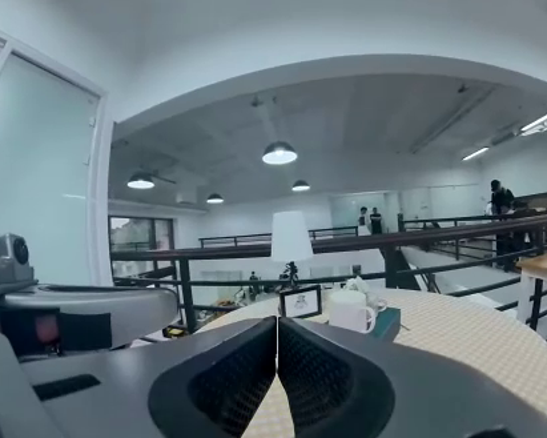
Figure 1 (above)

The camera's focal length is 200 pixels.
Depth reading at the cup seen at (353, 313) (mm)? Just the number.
386
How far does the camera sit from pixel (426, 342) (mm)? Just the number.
379
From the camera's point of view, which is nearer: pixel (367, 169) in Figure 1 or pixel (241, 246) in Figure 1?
pixel (241, 246) in Figure 1
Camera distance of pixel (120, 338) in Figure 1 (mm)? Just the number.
82
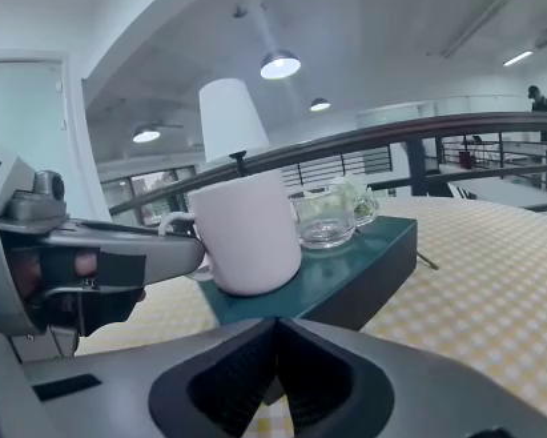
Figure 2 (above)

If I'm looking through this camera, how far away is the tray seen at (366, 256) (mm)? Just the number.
169
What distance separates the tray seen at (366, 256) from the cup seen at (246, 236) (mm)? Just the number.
109
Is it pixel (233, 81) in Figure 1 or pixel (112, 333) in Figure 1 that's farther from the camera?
pixel (233, 81) in Figure 1
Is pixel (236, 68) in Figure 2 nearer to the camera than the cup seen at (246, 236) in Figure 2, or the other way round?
cup seen at (246, 236) in Figure 2
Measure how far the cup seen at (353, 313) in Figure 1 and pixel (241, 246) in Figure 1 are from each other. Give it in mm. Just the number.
911
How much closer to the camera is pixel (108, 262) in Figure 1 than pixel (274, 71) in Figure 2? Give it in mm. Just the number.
811
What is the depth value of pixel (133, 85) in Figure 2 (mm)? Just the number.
2790
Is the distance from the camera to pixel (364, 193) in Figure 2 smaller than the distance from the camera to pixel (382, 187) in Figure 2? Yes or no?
yes
